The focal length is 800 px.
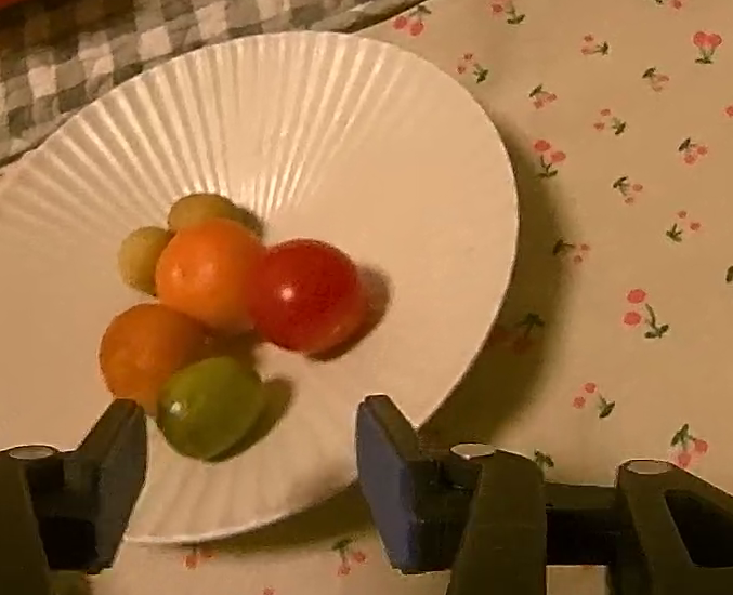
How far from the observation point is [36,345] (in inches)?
11.06

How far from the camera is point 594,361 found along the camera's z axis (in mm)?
248

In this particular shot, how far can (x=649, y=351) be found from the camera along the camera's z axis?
0.245 m

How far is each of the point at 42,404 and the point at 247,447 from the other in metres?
0.079

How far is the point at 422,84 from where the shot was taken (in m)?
0.285

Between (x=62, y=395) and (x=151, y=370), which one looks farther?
(x=62, y=395)

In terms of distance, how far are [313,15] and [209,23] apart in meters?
0.050

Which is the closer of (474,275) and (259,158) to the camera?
(474,275)

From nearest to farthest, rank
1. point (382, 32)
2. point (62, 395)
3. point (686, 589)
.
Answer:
point (686, 589) < point (62, 395) < point (382, 32)

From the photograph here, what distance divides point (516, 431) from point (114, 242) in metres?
0.174

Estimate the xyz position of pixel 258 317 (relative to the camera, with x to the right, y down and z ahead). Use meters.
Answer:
(-0.034, 0.006, 0.251)

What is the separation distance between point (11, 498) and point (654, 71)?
296mm

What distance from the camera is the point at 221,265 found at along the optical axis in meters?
0.262

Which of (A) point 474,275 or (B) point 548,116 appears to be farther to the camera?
(B) point 548,116

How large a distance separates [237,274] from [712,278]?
158mm

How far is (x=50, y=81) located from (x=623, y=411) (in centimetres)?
30.1

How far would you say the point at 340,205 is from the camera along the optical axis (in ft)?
0.974

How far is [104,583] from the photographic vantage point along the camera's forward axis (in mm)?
245

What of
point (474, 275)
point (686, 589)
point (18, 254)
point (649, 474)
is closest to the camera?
point (686, 589)

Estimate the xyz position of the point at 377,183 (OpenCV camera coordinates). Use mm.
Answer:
(4, -41, 290)

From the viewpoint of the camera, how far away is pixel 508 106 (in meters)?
0.319

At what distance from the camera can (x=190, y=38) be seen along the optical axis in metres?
0.358

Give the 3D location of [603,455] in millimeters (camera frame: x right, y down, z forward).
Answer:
(71, 47, 231)
